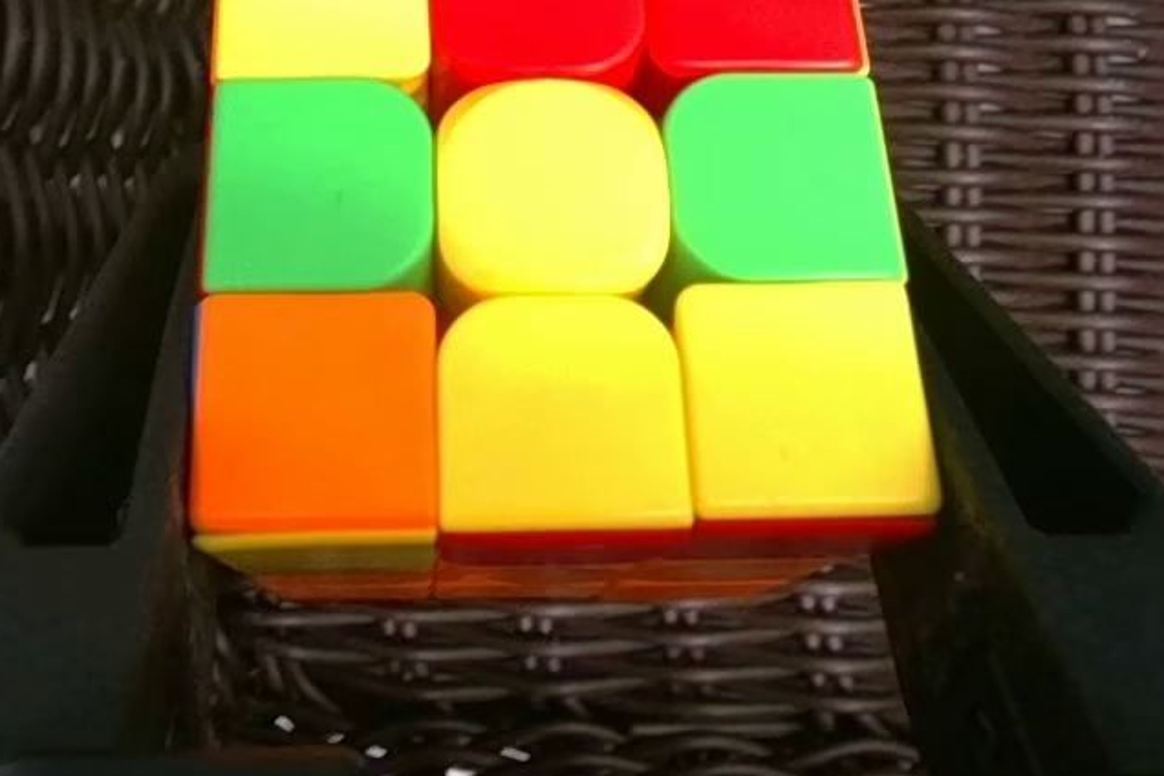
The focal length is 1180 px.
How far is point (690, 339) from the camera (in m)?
0.095
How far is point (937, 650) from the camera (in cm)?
9.4
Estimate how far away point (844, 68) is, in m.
0.105
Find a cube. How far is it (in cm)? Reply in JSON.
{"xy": [319, 224], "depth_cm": 9.8}
